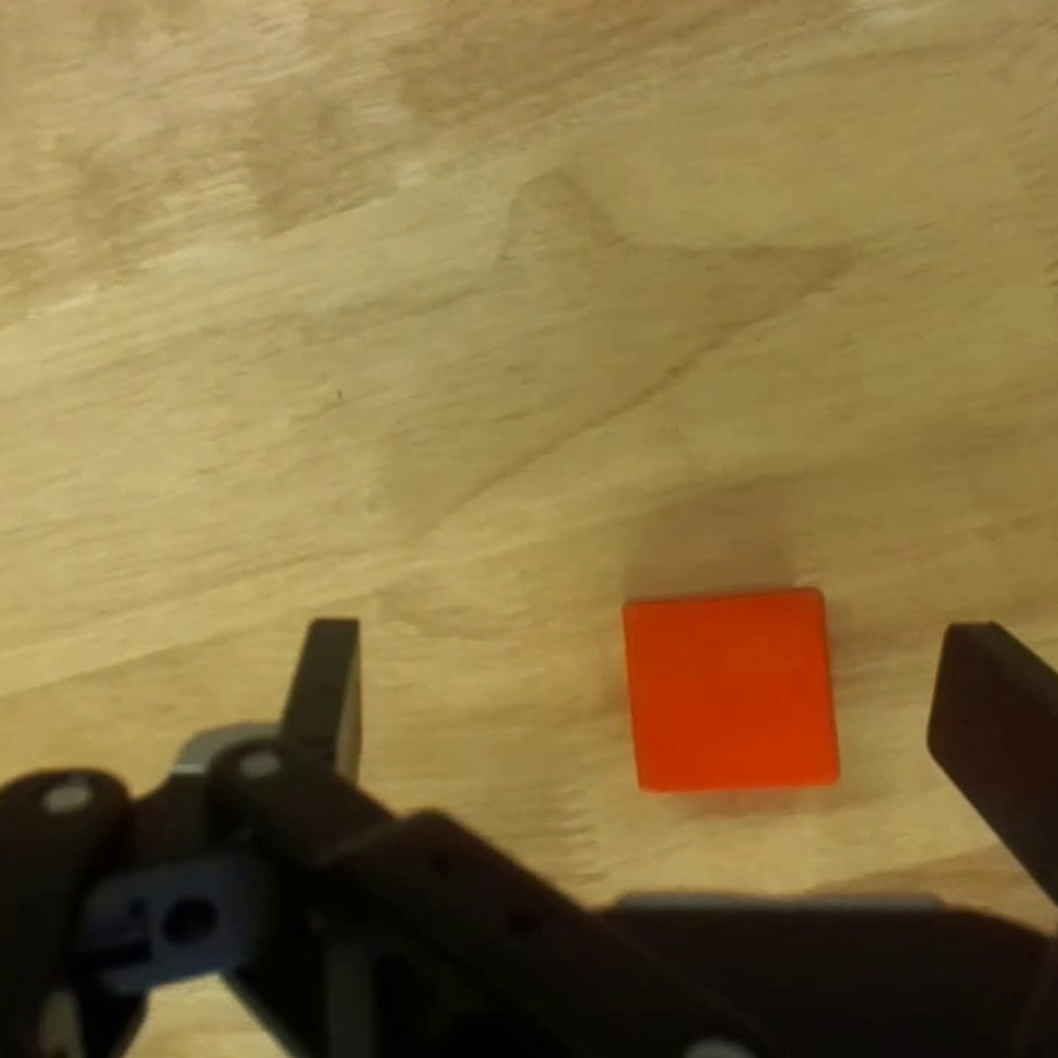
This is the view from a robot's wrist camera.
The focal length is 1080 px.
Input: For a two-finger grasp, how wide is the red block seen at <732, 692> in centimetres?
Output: It's about 3.3 centimetres across.
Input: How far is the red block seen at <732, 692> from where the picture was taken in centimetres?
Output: Its depth is about 17.7 centimetres.
